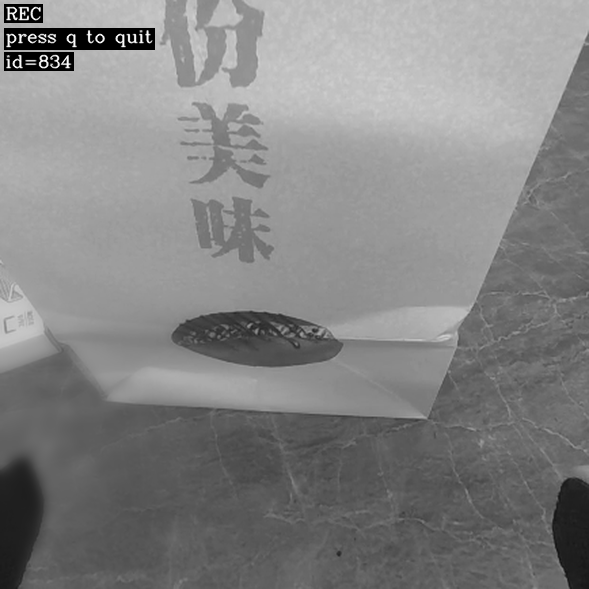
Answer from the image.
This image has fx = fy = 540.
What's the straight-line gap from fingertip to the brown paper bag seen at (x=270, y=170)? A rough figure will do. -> The gap from the gripper tips to the brown paper bag seen at (x=270, y=170) is around 0.06 m.
